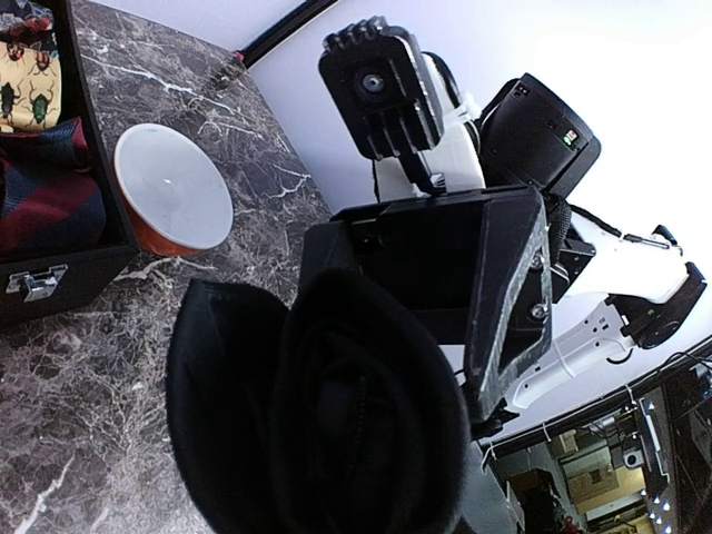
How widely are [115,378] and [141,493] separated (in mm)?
76

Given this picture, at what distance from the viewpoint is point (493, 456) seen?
0.73 m

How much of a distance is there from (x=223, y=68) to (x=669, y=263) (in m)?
0.69

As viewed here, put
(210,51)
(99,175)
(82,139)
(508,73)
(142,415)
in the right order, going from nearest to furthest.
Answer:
(82,139) < (99,175) < (142,415) < (210,51) < (508,73)

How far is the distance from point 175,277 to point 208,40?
53.8cm

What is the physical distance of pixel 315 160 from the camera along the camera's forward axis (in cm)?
67.9

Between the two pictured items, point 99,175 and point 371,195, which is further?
point 371,195

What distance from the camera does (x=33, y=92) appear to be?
0.483 feet

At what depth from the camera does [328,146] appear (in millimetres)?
673

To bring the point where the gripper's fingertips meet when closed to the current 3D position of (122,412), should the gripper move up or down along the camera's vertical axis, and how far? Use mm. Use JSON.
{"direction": "down", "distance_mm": 37}

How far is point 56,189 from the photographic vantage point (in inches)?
5.59

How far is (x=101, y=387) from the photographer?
19.8cm

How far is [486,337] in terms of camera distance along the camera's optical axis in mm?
98

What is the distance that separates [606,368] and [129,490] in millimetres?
794

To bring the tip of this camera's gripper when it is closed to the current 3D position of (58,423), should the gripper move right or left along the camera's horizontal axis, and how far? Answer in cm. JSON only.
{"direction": "left", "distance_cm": 16.6}

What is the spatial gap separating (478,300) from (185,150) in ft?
0.94

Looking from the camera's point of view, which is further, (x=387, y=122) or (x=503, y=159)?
(x=503, y=159)

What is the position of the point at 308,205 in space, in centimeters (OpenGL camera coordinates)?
(-6.0, 10.1, -60.1)

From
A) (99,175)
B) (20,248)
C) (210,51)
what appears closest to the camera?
(20,248)

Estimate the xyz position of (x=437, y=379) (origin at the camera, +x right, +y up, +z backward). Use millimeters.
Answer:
(17, -21, -69)

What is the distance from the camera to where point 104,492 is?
0.535 ft

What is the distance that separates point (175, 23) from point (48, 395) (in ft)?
1.94

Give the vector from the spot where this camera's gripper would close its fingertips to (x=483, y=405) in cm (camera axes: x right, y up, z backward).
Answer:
(3.3, 1.9, 0.3)

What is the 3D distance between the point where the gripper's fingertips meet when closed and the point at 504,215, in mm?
99

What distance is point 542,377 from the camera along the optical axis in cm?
43.7

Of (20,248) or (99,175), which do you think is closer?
(20,248)

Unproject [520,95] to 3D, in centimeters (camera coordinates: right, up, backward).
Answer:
(10.0, 9.9, -18.8)
